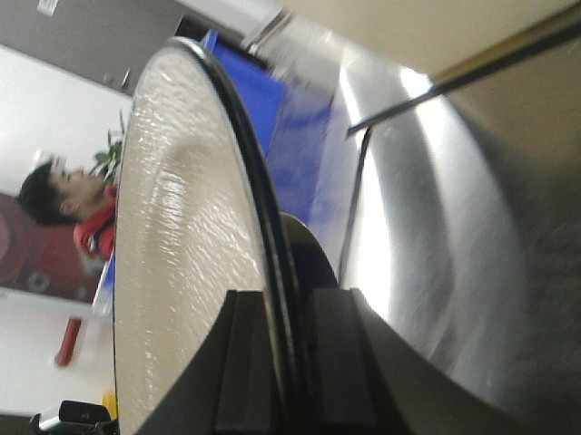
the point at (556, 27) z-depth:
377 millimeters.
less depth (the point at (568, 349) vs the point at (412, 150)):
The point at (568, 349).
the point at (279, 218)/the point at (153, 220) closer to camera:
The point at (279, 218).
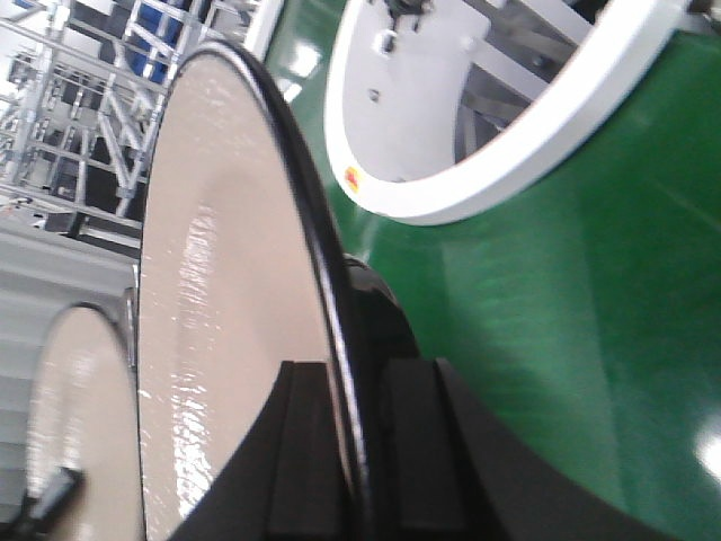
the point at (528, 272) z-depth:
510 millimeters.
less depth (the point at (180, 215) vs the point at (491, 262)):
The point at (180, 215).
the point at (430, 346)/the point at (305, 449) closer to camera:
The point at (305, 449).
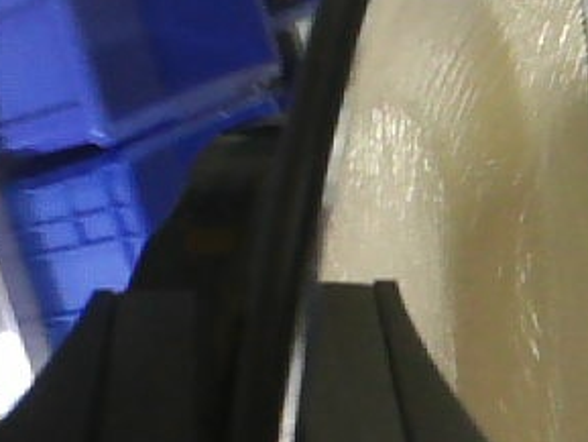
the point at (318, 115) z-depth:
105 millimeters.
less depth (the point at (165, 402) vs the point at (13, 294)):
The point at (165, 402).
the point at (481, 184)/the point at (314, 92) closer to camera:
The point at (314, 92).
